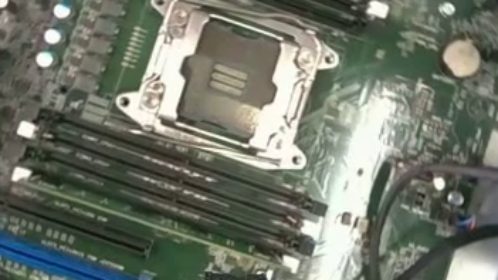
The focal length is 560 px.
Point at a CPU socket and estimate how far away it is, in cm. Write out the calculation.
Location: (231, 71)
Edges: (152, 54), (305, 102)
Apparent size = √((305 − 152)² + (102 − 54)²) = 160 px
Physical size ≈ 8.4 cm
Distance = focal length × physical size ÷ apparent size = 560 × 8.4 ÷ 160 = 29.4 cm
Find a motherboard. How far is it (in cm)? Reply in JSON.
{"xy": [165, 85], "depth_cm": 29.1}
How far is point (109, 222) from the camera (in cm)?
29.2
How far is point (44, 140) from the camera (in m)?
0.29
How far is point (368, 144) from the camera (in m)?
0.30
